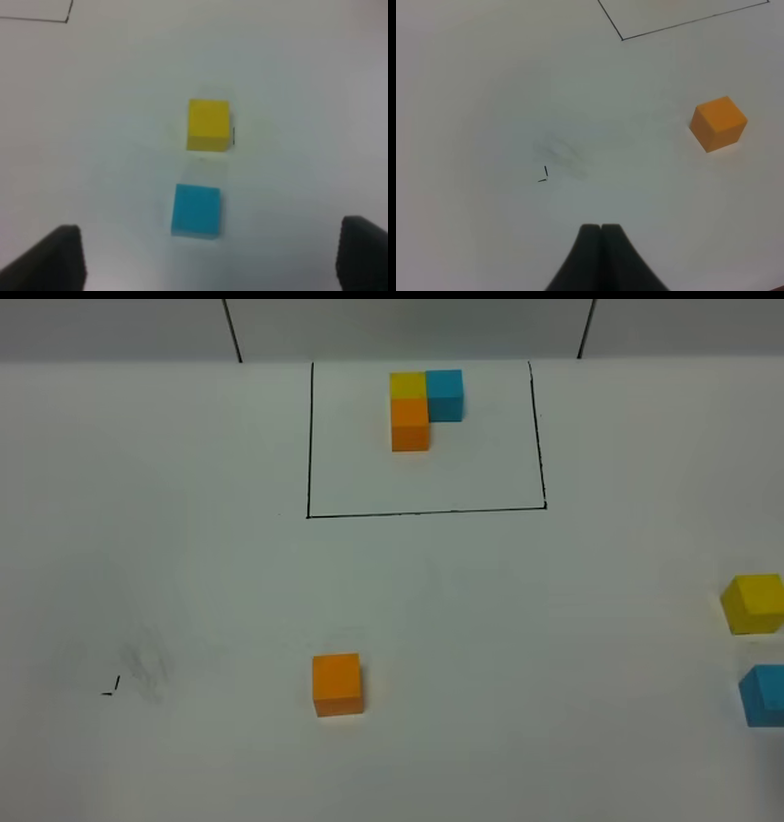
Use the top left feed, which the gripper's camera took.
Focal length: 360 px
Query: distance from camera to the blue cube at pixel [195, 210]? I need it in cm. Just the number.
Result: 30.5
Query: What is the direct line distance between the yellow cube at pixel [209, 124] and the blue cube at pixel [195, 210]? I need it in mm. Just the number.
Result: 80
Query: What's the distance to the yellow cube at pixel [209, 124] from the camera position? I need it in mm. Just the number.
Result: 335
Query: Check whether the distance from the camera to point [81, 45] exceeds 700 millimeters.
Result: Nope
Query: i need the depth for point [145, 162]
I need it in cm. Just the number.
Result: 35.8
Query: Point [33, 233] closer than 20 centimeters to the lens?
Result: Nope
